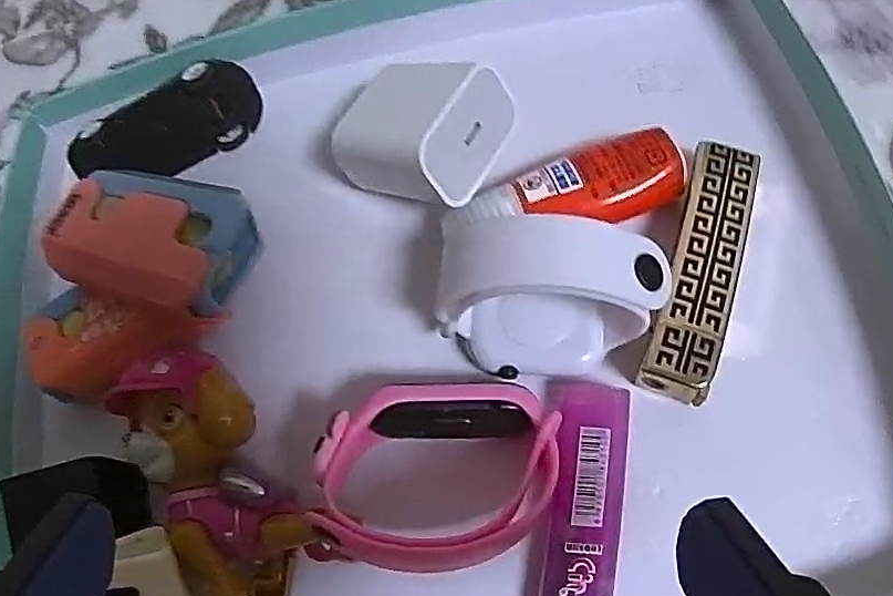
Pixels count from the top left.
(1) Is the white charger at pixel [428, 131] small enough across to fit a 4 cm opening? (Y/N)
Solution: N.
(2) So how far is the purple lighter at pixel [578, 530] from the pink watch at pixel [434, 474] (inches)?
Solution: 1.7 in.
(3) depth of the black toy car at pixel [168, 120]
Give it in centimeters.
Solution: 22.8 cm.
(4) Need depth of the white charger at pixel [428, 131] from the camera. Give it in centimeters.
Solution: 18.3 cm.
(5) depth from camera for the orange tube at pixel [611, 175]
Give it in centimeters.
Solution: 18.8 cm.
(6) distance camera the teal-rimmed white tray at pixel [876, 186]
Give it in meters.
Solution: 0.166 m.
